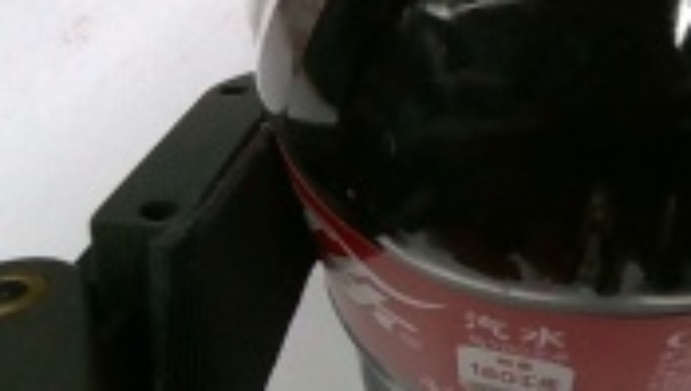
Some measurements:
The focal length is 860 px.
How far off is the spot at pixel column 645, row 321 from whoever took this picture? The camera is 0.072m from the spot at pixel column 645, row 321.
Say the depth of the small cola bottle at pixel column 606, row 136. I'd estimate 0.066m.
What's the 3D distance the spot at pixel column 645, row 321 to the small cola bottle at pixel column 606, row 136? Around 0.017m, point to point.
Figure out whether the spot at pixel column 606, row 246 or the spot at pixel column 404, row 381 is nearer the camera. Going with the spot at pixel column 606, row 246.
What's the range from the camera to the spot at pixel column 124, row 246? Its depth is about 0.082m.
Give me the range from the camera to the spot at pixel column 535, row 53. The spot at pixel column 535, row 53 sits about 0.066m away.
